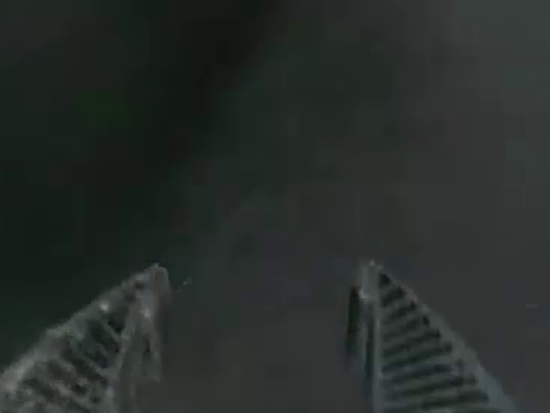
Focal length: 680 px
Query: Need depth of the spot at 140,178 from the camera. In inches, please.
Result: 9.9 in
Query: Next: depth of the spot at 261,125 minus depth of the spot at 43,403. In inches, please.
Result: 7.2 in
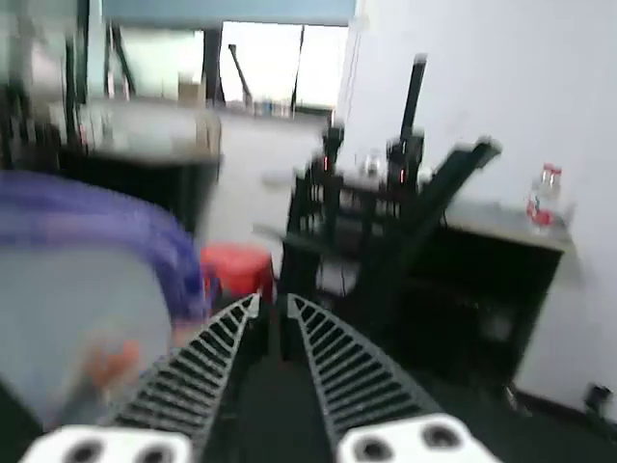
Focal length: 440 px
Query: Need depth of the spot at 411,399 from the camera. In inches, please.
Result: 3.4 in
